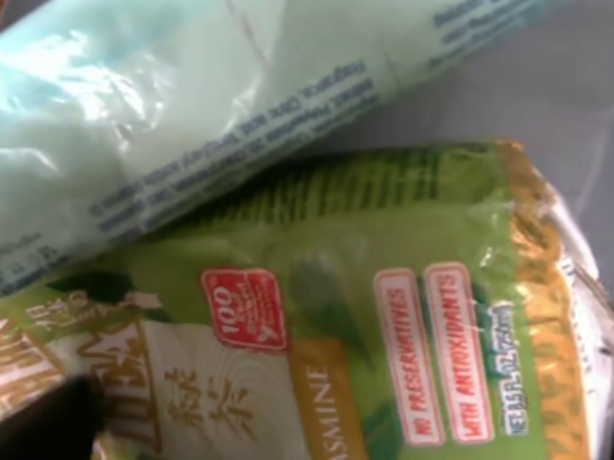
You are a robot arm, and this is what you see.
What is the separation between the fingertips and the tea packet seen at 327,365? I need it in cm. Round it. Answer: 3 centimetres
